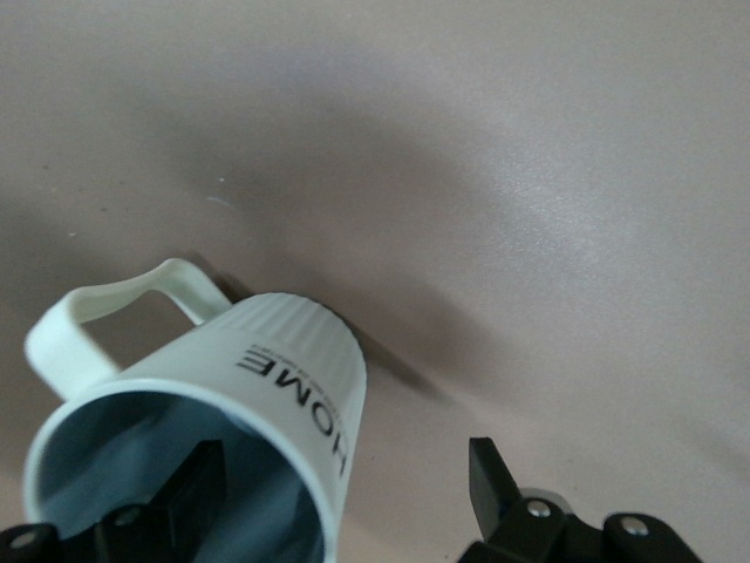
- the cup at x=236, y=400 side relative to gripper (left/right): Left
